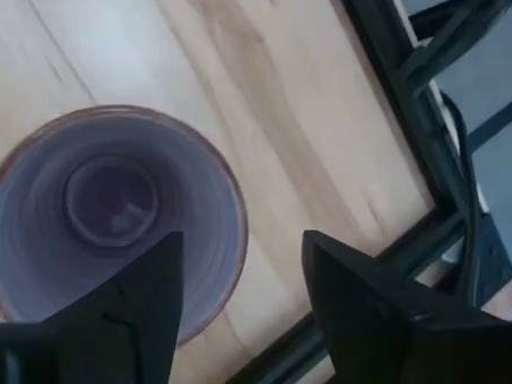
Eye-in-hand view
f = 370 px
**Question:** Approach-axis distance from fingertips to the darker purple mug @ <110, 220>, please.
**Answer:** 97 mm

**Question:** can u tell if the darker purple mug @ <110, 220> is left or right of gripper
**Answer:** left

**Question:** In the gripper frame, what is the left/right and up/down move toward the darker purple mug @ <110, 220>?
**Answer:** left: 68 mm / down: 41 mm

